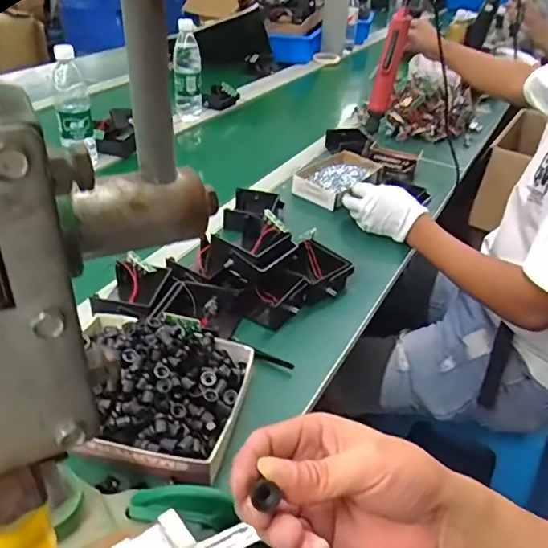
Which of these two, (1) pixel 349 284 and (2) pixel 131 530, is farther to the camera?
(1) pixel 349 284

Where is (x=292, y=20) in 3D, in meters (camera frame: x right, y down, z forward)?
(0.067, -0.899, 1.835)

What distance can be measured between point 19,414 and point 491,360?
2.643 ft

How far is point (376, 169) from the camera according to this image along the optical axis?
3.436ft

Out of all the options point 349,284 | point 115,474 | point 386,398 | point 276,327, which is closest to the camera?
point 115,474

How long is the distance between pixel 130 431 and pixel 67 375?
0.329m

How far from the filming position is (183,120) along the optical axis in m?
1.318

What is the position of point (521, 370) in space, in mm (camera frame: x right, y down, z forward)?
(405, 157, 844)

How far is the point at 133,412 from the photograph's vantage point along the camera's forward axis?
495 mm

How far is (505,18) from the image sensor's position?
1943mm

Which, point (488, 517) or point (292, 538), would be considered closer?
point (292, 538)

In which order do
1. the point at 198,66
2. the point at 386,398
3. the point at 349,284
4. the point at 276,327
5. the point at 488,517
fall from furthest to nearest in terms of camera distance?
1. the point at 198,66
2. the point at 386,398
3. the point at 349,284
4. the point at 276,327
5. the point at 488,517

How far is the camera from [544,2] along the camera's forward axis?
5.891 ft

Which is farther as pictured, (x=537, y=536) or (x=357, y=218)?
(x=357, y=218)

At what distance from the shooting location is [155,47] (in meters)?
0.197

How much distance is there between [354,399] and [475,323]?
0.797ft

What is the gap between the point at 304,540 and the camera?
0.251 meters

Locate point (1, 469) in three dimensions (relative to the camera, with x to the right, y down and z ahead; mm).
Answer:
(-104, 74, 196)

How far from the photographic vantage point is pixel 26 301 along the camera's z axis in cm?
16.1

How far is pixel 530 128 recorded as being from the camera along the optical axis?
53.15 inches

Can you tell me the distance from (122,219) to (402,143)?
116.2 cm

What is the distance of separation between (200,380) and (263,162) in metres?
1.243

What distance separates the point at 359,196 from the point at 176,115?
2.088 ft
